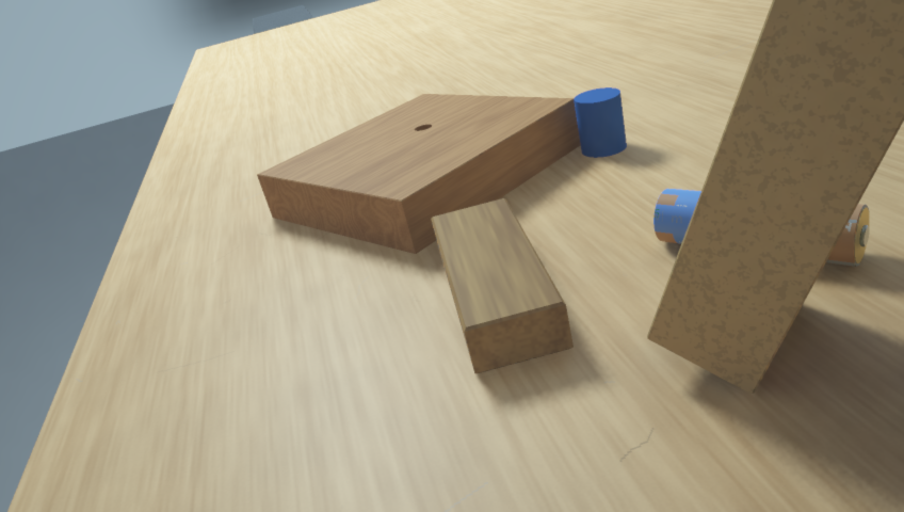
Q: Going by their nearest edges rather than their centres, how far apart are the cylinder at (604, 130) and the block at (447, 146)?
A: Roughly 5 mm.
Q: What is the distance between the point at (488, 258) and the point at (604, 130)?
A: Roughly 141 mm.
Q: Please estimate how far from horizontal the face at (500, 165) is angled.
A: Roughly 90 degrees.
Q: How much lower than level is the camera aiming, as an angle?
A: Roughly 26 degrees.
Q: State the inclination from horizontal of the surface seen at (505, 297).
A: Roughly 0 degrees.
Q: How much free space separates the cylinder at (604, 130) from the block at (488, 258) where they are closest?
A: Roughly 87 mm.
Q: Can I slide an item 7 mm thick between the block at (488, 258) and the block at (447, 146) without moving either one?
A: Yes.
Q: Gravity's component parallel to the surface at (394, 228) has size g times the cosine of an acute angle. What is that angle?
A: Roughly 0 degrees.
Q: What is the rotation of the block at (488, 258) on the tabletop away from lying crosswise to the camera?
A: Roughly 82 degrees.
